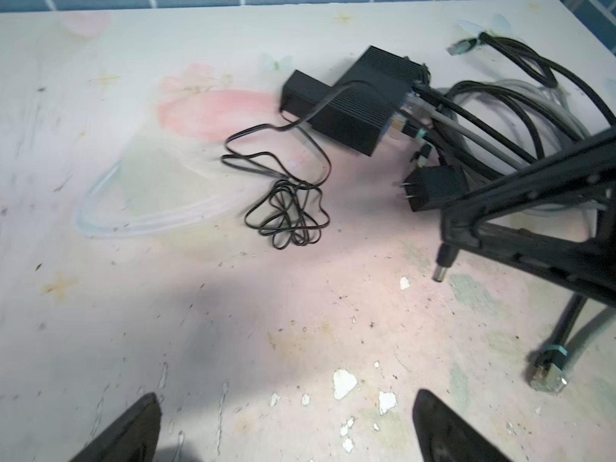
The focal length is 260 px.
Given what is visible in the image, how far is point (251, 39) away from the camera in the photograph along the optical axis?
0.353 m

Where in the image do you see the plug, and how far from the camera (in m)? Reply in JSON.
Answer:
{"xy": [445, 262], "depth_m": 0.138}

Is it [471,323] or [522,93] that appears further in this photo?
[522,93]

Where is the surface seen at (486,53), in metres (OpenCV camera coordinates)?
(0.264, -0.246, 0.438)

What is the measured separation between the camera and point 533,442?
0.208 m

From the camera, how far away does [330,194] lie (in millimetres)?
271

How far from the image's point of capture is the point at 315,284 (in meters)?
0.226

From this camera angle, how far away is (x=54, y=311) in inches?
6.89

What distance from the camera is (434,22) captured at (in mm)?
450

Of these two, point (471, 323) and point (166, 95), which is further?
point (166, 95)

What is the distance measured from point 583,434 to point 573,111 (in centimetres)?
38.9

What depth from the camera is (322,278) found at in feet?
0.754

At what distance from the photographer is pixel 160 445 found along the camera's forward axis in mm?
155

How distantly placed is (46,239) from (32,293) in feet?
0.142

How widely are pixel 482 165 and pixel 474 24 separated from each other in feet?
1.064

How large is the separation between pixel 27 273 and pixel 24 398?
3.40 inches

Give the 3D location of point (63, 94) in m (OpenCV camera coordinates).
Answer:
(-0.257, -0.134, 0.260)

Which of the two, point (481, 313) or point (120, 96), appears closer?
point (481, 313)

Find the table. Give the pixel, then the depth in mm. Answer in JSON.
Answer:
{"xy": [44, 319], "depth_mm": 171}
